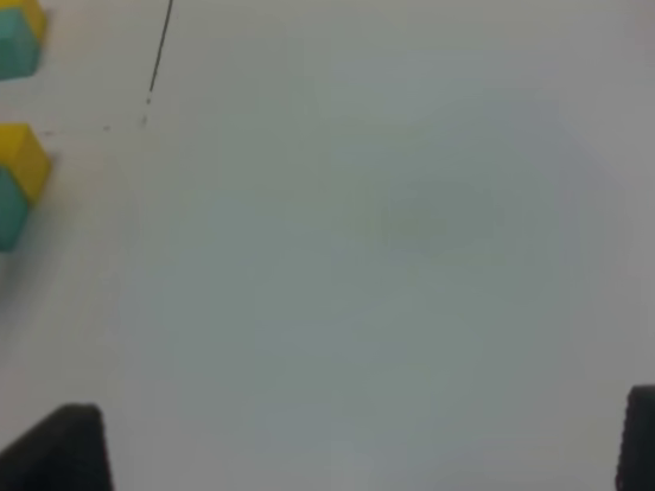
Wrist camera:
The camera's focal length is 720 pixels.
From the viewpoint of this photo, the spot at pixel <287, 140> is 487 mm away.
Seen from the camera, the spot at pixel <426, 76> lies at a depth of 521 mm.
The distance between the camera and the spot at pixel <228, 374> comes out to 379 mm.
The depth at the spot at pixel <356, 42> is 551 mm.
Of the two, the spot at pixel <301, 425> and the spot at pixel <557, 52>, the farther is the spot at pixel <557, 52>.
From where the picture was taken, the spot at pixel <458, 72> is about 522 mm away.
